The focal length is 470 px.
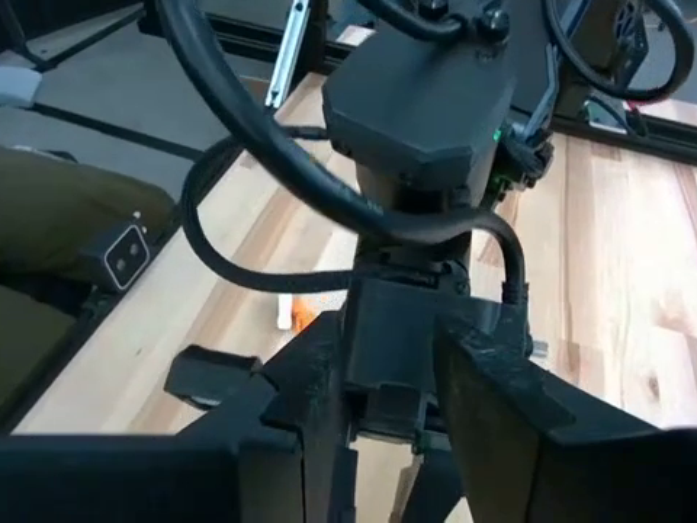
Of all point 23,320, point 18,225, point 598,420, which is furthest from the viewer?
point 18,225

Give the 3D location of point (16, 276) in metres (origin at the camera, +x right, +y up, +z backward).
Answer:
(-0.478, -0.022, -0.678)

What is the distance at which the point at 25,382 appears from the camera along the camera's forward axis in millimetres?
342

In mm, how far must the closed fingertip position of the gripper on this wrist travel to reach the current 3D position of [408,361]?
38

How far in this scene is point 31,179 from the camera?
0.660m

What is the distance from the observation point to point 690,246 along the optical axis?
0.507m

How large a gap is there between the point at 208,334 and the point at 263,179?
0.671ft

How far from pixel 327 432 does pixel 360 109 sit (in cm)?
11.0

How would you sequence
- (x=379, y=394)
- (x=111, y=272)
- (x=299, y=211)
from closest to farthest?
(x=379, y=394) < (x=111, y=272) < (x=299, y=211)

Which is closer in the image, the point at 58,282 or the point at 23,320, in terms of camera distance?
the point at 23,320

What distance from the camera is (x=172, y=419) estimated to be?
0.336 m

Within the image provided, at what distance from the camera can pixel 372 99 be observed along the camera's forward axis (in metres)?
0.157

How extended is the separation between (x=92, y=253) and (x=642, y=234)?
1.778 feet

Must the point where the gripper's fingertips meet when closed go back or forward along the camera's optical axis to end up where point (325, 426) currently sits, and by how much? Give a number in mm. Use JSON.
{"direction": "back", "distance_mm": 33}

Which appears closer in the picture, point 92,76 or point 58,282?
point 58,282

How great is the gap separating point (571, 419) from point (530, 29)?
8.89 inches

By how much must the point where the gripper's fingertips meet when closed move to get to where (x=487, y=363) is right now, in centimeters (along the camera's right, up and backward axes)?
(1.2, 0.1, 3.0)

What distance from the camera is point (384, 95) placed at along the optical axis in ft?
0.517

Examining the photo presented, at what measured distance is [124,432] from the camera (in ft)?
1.122

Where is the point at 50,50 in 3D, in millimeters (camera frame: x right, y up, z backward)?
(-1487, 1053, -2340)

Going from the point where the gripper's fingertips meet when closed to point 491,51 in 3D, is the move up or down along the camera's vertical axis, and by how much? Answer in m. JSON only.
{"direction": "up", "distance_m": 0.092}

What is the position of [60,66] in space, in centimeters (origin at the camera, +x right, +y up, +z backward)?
(-136.9, 92.8, -223.1)

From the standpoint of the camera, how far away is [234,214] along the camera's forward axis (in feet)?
1.575

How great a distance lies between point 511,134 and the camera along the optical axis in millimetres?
213

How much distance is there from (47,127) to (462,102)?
219.7cm

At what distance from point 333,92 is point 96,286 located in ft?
1.031

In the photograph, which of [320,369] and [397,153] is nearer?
[320,369]
